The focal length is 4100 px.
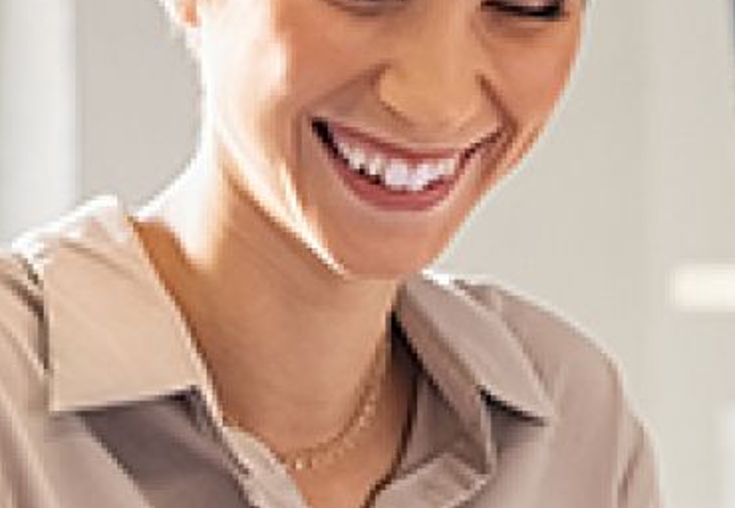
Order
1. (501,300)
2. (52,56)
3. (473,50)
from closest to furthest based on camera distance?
(473,50) < (501,300) < (52,56)

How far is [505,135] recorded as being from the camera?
202cm

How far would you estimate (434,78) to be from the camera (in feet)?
6.28

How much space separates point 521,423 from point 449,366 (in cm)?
6

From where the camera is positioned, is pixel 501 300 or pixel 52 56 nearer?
pixel 501 300

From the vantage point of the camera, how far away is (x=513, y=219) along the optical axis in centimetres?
365

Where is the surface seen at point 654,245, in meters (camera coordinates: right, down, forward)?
(0.26, -0.01, 3.75)

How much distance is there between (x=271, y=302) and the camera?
2.07m

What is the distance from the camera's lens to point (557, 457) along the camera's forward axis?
2302 mm

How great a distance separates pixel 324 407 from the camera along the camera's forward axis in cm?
215

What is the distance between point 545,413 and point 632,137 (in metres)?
1.50

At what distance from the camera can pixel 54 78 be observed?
3.07m

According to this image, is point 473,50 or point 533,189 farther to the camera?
point 533,189

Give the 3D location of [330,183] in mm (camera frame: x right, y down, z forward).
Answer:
(-17, -33, 1934)

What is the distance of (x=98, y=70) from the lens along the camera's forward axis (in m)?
3.08

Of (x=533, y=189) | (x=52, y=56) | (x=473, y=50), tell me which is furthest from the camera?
(x=533, y=189)

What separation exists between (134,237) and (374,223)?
0.18 m

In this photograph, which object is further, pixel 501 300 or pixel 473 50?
pixel 501 300

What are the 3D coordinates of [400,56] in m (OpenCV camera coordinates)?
(0.02, -0.09, 1.90)

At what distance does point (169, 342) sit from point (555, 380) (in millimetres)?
391

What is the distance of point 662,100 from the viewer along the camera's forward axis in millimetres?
3730

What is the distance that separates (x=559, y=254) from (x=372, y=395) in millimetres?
1487

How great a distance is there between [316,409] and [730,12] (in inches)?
61.6
